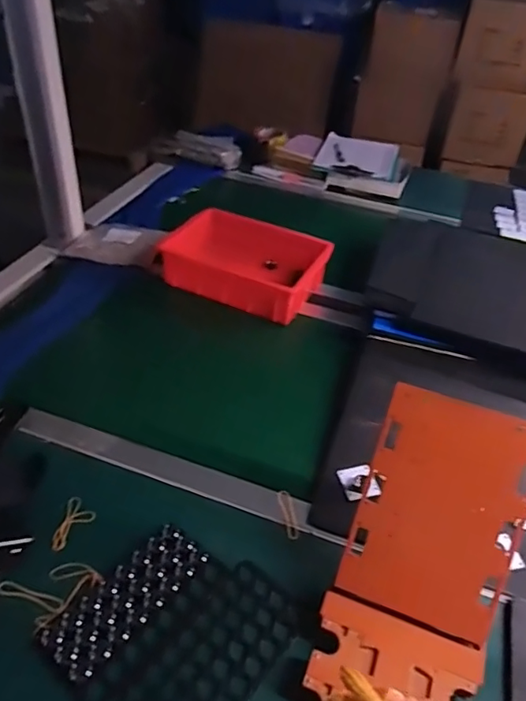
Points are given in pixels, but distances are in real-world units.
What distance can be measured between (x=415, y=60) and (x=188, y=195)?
1545 mm

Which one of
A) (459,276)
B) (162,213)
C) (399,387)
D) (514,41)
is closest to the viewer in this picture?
(399,387)

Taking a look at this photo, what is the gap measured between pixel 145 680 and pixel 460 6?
2.507m

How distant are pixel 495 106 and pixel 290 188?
55.94 inches

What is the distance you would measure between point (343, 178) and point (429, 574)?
3.416 feet

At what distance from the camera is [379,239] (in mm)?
1113

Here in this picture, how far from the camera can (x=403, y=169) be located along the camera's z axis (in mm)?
1479

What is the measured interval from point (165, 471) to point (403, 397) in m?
0.363

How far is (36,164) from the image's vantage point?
104.1 centimetres

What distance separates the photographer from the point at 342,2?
2372mm

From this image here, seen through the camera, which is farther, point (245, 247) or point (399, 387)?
point (245, 247)

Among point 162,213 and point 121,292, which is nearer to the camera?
point 121,292

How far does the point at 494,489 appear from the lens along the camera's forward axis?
55.3 cm

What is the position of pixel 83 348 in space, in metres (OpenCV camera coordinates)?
(-0.336, -0.003, 1.018)

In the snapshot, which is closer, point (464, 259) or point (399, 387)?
point (399, 387)

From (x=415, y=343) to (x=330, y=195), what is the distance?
0.637 meters

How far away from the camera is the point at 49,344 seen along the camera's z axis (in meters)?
0.955

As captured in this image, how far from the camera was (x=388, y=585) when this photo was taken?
0.577 metres

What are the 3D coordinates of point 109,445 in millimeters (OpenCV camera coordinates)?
(-216, 133, 765)

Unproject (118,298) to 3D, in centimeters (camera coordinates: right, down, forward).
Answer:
(-28.0, -10.1, 105.9)

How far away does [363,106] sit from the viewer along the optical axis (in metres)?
2.522

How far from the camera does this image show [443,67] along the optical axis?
230.2 cm

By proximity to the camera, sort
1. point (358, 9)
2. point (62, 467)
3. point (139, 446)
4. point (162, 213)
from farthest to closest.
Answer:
1. point (358, 9)
2. point (162, 213)
3. point (139, 446)
4. point (62, 467)
